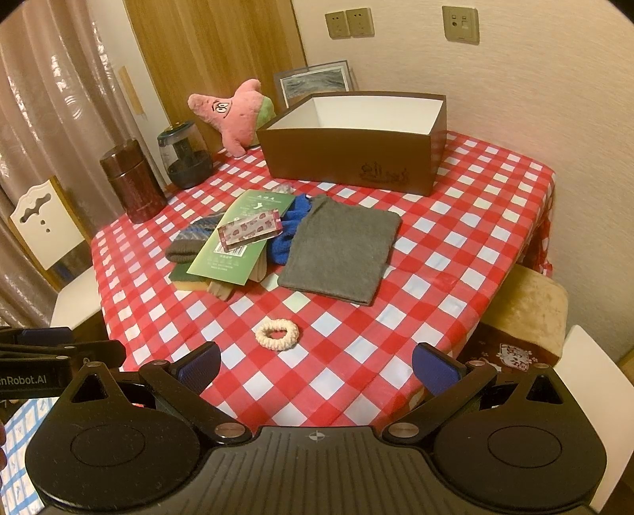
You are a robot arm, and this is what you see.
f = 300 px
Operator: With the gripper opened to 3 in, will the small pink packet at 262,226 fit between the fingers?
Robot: Yes
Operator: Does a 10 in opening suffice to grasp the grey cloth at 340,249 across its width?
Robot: Yes
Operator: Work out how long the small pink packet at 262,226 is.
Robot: 3.5 in
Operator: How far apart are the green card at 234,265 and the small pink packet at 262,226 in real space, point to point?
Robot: 2.7 in
